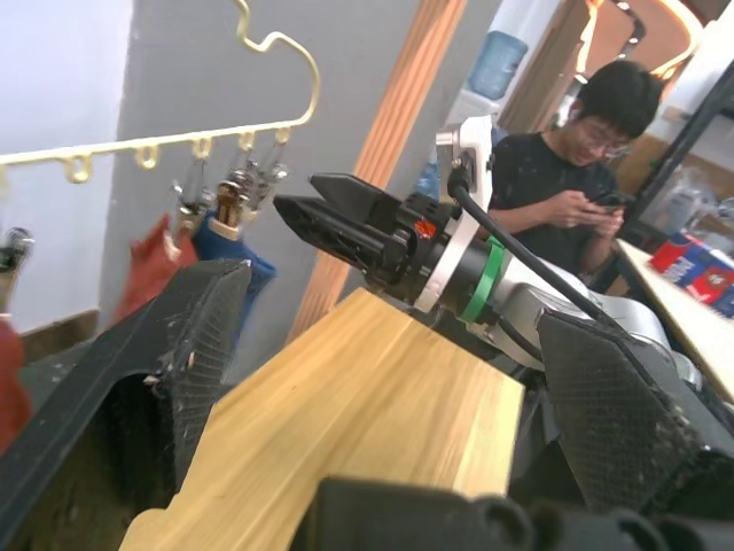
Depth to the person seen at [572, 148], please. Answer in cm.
approx. 100.0cm
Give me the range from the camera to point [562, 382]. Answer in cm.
approx. 9.2cm
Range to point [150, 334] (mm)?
approx. 65mm
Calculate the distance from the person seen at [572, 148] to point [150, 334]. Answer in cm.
approx. 109.3cm
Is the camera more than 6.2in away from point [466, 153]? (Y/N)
Y
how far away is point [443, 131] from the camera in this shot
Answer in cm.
approx. 24.6cm
